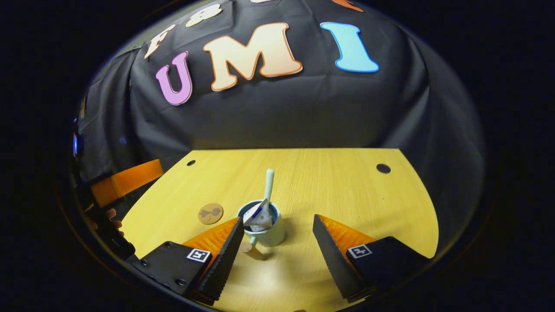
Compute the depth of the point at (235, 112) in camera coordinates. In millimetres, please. 565 millimeters.
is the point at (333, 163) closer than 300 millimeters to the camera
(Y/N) N.
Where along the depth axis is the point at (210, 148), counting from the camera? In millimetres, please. 709 millimeters.
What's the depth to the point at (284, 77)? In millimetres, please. 435 millimeters.
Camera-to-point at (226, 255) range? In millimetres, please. 75 millimeters.
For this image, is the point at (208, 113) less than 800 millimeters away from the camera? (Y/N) Y.
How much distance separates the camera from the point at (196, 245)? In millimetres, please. 75 millimeters.
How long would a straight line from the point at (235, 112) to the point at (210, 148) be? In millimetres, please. 291 millimeters.
